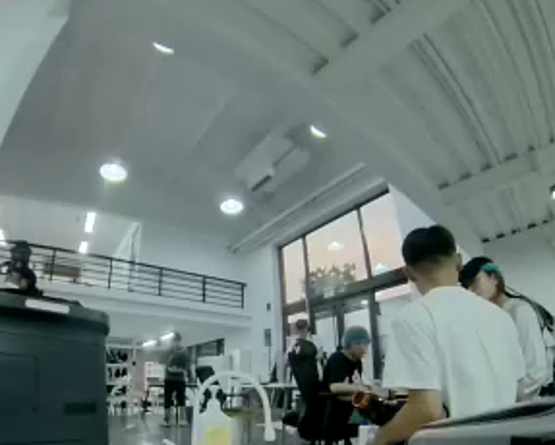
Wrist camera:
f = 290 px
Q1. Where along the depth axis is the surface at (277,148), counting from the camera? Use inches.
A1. about 184.8 inches

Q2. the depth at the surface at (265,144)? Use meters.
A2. about 4.601 meters

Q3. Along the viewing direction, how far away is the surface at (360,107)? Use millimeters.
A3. about 1976 millimeters

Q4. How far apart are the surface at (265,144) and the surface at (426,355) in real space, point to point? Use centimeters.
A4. about 424.5 centimeters

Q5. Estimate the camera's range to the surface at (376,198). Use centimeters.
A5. about 520.2 centimeters

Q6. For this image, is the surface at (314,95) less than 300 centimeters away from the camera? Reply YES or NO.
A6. YES

